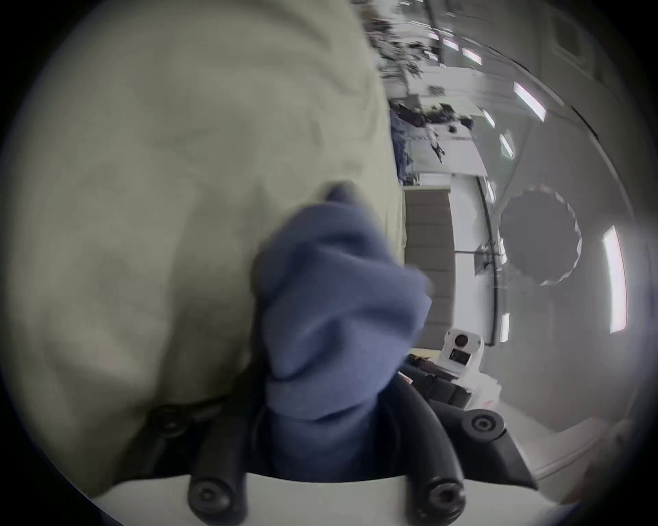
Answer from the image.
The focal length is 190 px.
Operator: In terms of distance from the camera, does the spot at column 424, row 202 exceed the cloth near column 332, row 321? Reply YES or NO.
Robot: YES
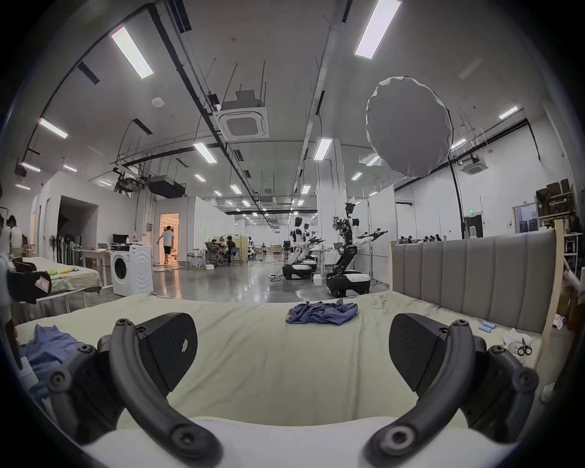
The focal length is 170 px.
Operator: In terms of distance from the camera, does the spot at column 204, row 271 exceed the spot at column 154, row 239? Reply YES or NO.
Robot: NO
